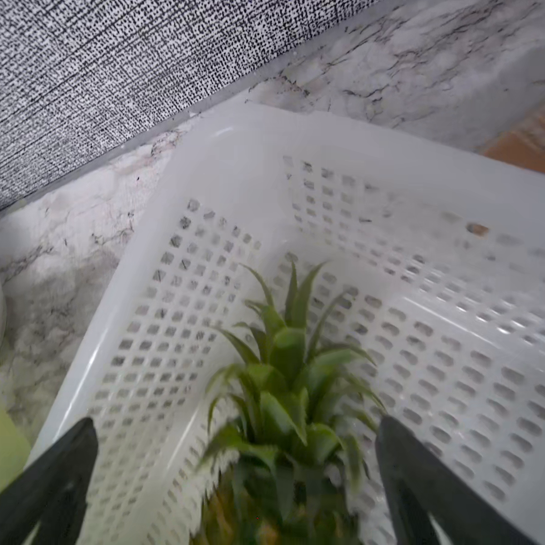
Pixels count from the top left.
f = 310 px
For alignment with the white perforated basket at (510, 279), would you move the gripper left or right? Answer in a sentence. From the hand's current position, the white perforated basket at (510, 279) is to the right.
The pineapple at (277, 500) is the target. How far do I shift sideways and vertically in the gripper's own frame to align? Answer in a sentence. The sideways and vertical offset from the gripper's axis to the pineapple at (277, 500) is 1.7 cm to the right and 5.8 cm down.
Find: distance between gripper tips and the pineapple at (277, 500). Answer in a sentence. From the fingertips, the distance to the pineapple at (277, 500) comes to 6.2 cm.
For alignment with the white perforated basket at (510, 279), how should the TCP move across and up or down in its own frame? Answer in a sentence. The in-plane displacement from the gripper axis to the white perforated basket at (510, 279) amounts to 11.7 cm to the right and 2.4 cm up.
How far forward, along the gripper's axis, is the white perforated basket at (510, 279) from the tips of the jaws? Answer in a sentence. Measured along the approach axis, the fingertips are short of the white perforated basket at (510, 279) by 5.3 cm.
